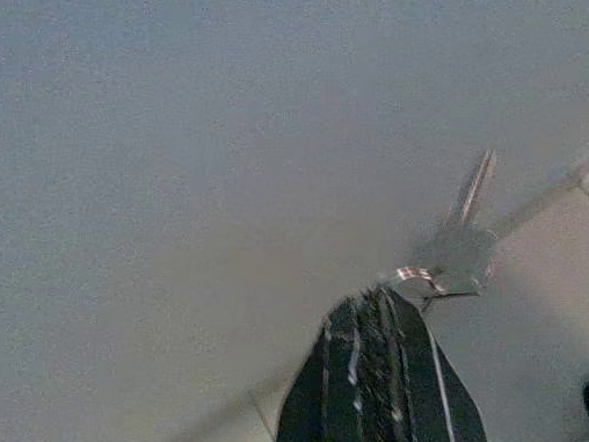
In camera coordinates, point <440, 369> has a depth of seventy-six millimetres.
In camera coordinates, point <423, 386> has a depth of seventy-two millimetres.
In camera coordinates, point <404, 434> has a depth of seventy millimetres.
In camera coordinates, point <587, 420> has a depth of five hundred seventy-one millimetres.
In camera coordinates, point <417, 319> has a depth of ninety-three millimetres.
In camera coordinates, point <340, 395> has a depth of seventy-four millimetres.
